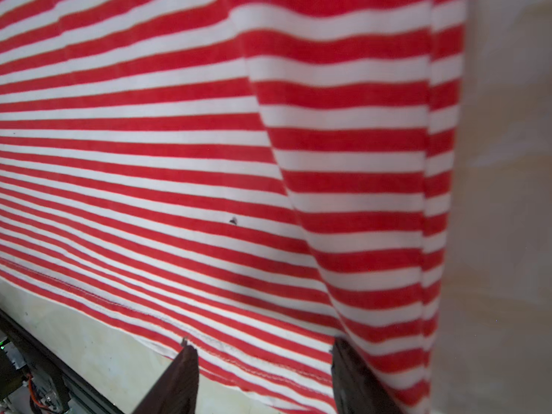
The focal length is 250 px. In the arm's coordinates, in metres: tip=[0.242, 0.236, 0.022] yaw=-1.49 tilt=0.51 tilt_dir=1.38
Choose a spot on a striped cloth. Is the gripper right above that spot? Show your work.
Striped cloth: at (198, 159)
Where the gripper would land: (285, 333)
Offset right in the picture ≈ -0.033 m
Offset up in the picture ≈ 0.067 m
Picture right, in the arm's axes = (cos(yaw), sin(yaw)) = (cos(-1.49), sin(-1.49)) = (0.081, -0.997)
Picture up, in the arm's axes = (-sin(yaw), cos(yaw)) = (0.997, 0.081)
Move = offset right · picture right + offset up · picture up = -0.033 · (0.081, -0.997) + 0.067 · (0.997, 0.081) = (0.064, 0.038) m
Target = tip + move = (0.242, 0.236) + (0.064, 0.038) = (0.306, 0.274) m
Distance to move = √(0.064² + 0.038²) = 0.074 m
Lined up (within 0.02 m)? 0.074 ≥ 0.02, so no
